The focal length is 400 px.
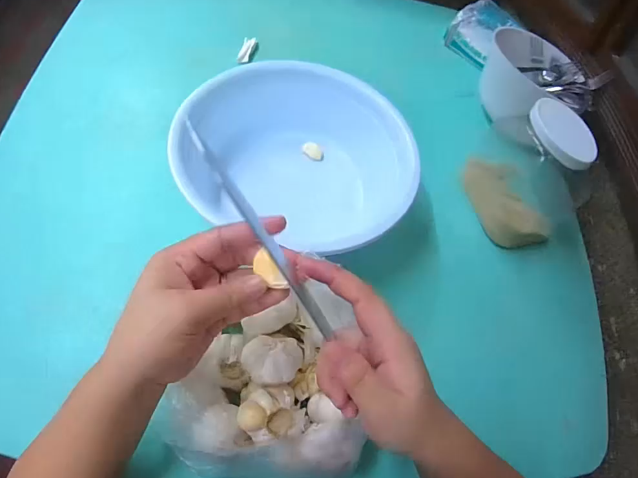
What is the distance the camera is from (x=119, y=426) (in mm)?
223

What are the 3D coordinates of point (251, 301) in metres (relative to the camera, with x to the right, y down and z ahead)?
(-0.043, 0.041, 0.252)

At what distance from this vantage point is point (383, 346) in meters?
0.234

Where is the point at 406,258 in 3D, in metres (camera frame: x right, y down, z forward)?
(0.098, 0.020, 0.435)

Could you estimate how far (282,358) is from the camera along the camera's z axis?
0.309 metres

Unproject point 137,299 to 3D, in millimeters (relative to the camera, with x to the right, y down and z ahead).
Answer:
(-112, 37, 226)

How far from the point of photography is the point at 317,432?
0.283 m

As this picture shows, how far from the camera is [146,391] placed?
0.232 metres

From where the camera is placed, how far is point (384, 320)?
237 mm

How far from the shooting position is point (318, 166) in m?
0.491

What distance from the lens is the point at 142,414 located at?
0.793 feet

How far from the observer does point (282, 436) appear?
0.284m
